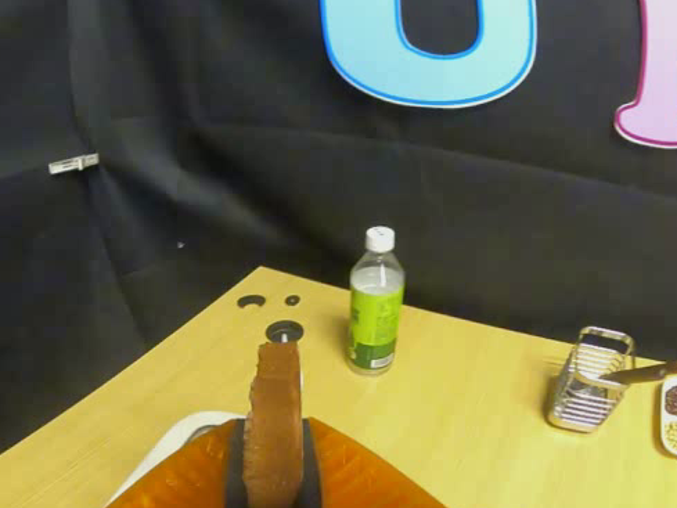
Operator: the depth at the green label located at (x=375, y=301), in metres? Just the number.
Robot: 0.514
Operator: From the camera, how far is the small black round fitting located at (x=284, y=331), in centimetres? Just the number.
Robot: 65.6
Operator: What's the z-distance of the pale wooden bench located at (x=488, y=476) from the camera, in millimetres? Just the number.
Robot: 411
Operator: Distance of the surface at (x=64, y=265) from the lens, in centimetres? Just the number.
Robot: 73.2
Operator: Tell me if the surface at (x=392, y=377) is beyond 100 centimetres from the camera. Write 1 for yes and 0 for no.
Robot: 0
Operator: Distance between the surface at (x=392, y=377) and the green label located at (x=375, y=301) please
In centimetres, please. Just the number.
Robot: 13.5
